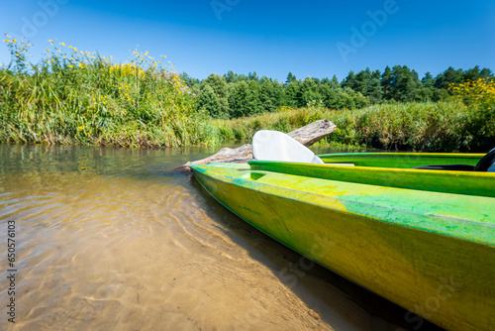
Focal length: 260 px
Q: Could you estimate how far the white paddle blade is from the camera? Spell it out.
A: One hundred fifty-one centimetres
Q: how much behind the surface at 329,169 is the surface at 259,154
Spell it out.
A: Forty-six centimetres
Q: Is the surface at 456,239 more than 30 centimetres from where the picture was taken?
A: Yes
Q: What's the camera's distance to the surface at 435,245? Spell it out.
A: Sixty-three centimetres
Q: The surface at 329,169 from the white paddle blade seen at 281,148, distance? Spell it out.
A: Fifty-six centimetres
Q: Roughly how far is the surface at 435,245 from the surface at 456,239 in the actual scene? Spell it out.
A: Five centimetres
